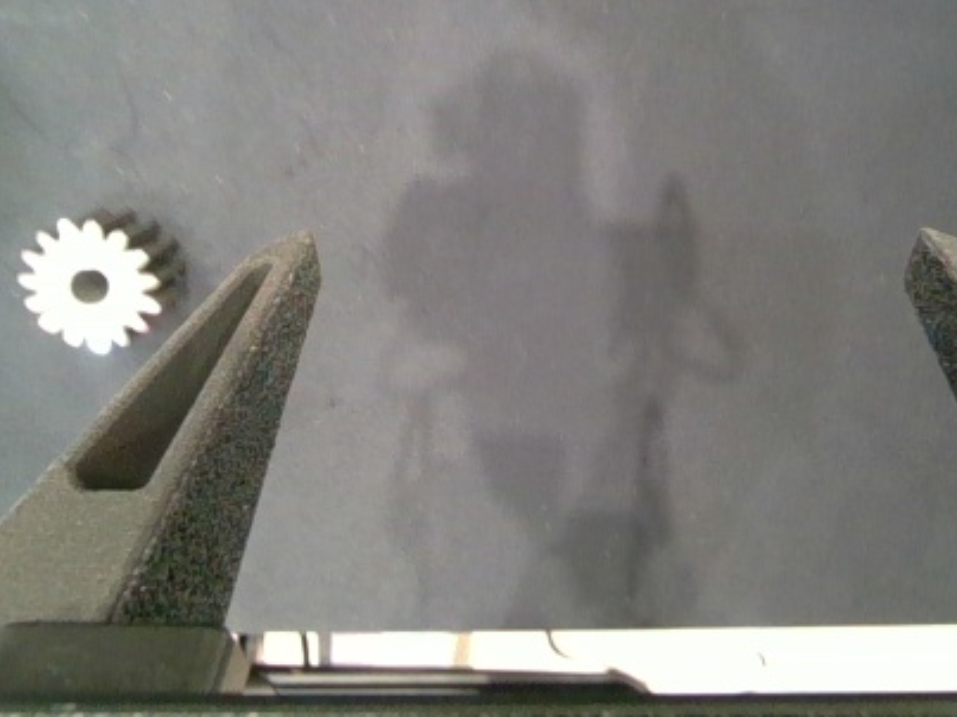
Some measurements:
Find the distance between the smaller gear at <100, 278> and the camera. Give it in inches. about 11.8 inches
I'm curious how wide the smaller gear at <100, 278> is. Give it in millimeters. about 57 millimeters
